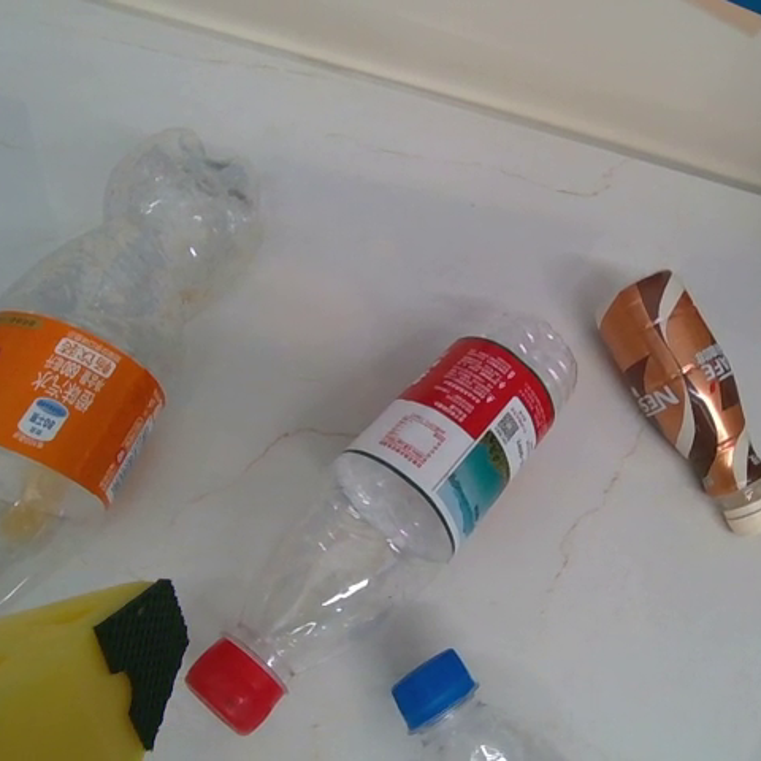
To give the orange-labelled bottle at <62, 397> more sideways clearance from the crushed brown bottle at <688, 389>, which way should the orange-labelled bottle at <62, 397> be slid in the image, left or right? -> left
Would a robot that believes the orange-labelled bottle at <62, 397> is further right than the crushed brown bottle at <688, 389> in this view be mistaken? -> yes
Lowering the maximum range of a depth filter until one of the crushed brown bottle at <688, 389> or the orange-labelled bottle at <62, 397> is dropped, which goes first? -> the crushed brown bottle
